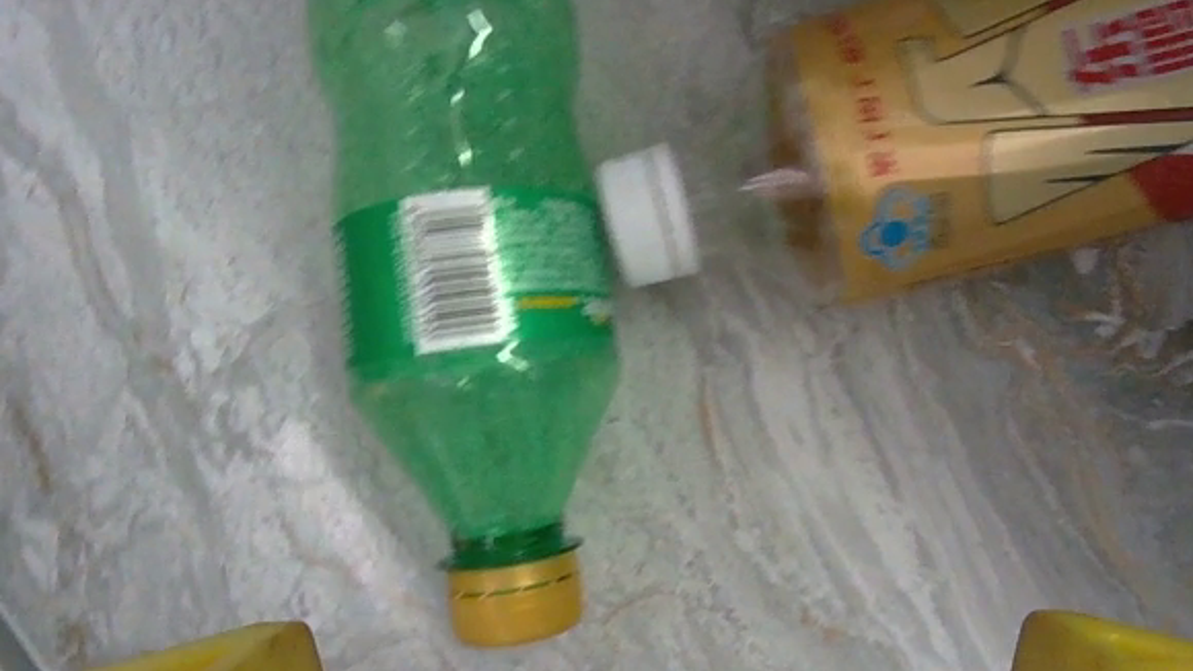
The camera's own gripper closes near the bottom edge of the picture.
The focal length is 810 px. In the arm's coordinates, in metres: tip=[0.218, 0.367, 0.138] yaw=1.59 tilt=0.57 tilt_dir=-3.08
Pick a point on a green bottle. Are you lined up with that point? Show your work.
Green bottle: at (463, 301)
Where the gripper would land: (680, 548)
Offset right in the picture ≈ -0.041 m
Offset up in the picture ≈ 0.055 m
Picture right, in the arm's axes = (cos(yaw), sin(yaw)) = (cos(1.59), sin(1.59)) = (-0.019, 1.000)
Picture up, in the arm's axes = (-sin(yaw), cos(yaw)) = (-1.000, -0.019)
Move = offset right · picture right + offset up · picture up = -0.041 · (-0.019, 1.000) + 0.055 · (-1.000, -0.019) = (-0.054, -0.042) m
Goal = tip + move = (0.218, 0.367) + (-0.054, -0.042) = (0.164, 0.325) m
Length of the move = √((-0.054)² + (-0.042)²) = 0.068 m
Lined up (within 0.02 m)? 0.068 ≥ 0.02, so no
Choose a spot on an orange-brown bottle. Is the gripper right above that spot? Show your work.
Orange-brown bottle: at (1050, 85)
Where the gripper would land: (680, 548)
Offset right in the picture ≈ 0.074 m
Offset up in the picture ≈ 0.093 m
Picture right, in the arm's axes = (cos(yaw), sin(yaw)) = (cos(1.59), sin(1.59)) = (-0.019, 1.000)
Picture up, in the arm's axes = (-sin(yaw), cos(yaw)) = (-1.000, -0.019)
Move = offset right · picture right + offset up · picture up = 0.074 · (-0.019, 1.000) + 0.093 · (-1.000, -0.019) = (-0.094, 0.072) m
Goal = tip + move = (0.218, 0.367) + (-0.094, 0.072) = (0.124, 0.439) m
Length of the move = √((-0.094)² + 0.072²) = 0.118 m
Lined up (within 0.02 m)? 0.118 ≥ 0.02, so no
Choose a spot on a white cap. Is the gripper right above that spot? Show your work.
White cap: at (648, 217)
Where the gripper would land: (680, 548)
Offset right in the picture ≈ -0.005 m
Offset up in the picture ≈ 0.074 m
Picture right, in the arm's axes = (cos(yaw), sin(yaw)) = (cos(1.59), sin(1.59)) = (-0.019, 1.000)
Picture up, in the arm's axes = (-sin(yaw), cos(yaw)) = (-1.000, -0.019)
Move = offset right · picture right + offset up · picture up = -0.005 · (-0.019, 1.000) + 0.074 · (-1.000, -0.019) = (-0.074, -0.006) m
Goal = tip + move = (0.218, 0.367) + (-0.074, -0.006) = (0.144, 0.361) m
Length of the move = √((-0.074)² + (-0.006)²) = 0.074 m
Lined up (within 0.02 m)? 0.074 ≥ 0.02, so no
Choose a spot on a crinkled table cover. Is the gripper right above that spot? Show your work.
Crinkled table cover: at (885, 519)
Where the gripper would land: (680, 548)
Offset right in the picture ≈ 0.054 m
Offset up in the picture ≈ 0.006 m
Picture right, in the arm's axes = (cos(yaw), sin(yaw)) = (cos(1.59), sin(1.59)) = (-0.019, 1.000)
Picture up, in the arm's axes = (-sin(yaw), cos(yaw)) = (-1.000, -0.019)
Move = offset right · picture right + offset up · picture up = 0.054 · (-0.019, 1.000) + 0.006 · (-1.000, -0.019) = (-0.007, 0.054) m
Goal = tip + move = (0.218, 0.367) + (-0.007, 0.054) = (0.211, 0.421) m
Length of the move = √((-0.007)² + 0.054²) = 0.054 m
Lined up (within 0.02 m)? 0.054 ≥ 0.02, so no
